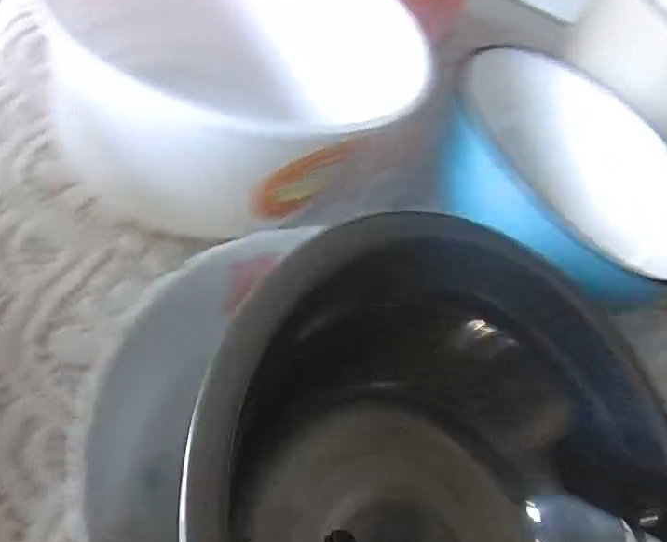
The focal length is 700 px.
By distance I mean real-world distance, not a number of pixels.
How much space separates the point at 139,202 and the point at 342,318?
10.7 cm

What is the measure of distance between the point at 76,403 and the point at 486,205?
0.546 ft

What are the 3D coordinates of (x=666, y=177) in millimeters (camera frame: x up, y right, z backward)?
(52, 169, -326)

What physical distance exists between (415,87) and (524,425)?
12.2cm

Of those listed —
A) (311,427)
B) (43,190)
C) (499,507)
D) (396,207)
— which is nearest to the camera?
(311,427)

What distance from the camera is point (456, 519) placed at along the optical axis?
7.26 inches

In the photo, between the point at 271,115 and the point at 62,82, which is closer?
the point at 62,82

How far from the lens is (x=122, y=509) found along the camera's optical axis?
16.7cm

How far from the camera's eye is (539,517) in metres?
0.194

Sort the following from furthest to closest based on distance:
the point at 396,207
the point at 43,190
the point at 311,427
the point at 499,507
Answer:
1. the point at 396,207
2. the point at 43,190
3. the point at 499,507
4. the point at 311,427

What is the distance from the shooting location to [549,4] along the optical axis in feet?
5.415

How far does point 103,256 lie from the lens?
0.801 ft

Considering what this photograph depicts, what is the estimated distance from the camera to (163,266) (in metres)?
0.251

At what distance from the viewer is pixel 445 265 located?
6.98 inches

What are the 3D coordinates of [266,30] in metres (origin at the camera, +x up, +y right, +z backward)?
(0.109, -0.028, -0.299)

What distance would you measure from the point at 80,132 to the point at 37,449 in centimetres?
10.8

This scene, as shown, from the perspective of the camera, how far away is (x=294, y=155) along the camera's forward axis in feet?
0.728

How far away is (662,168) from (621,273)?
0.113 metres

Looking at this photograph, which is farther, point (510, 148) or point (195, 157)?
point (510, 148)

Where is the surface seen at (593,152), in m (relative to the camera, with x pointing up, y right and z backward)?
(0.064, 0.134, -0.341)

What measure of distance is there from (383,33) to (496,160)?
7.0 centimetres

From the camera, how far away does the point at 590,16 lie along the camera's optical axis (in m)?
0.448

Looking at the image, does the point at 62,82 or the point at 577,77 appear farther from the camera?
the point at 577,77
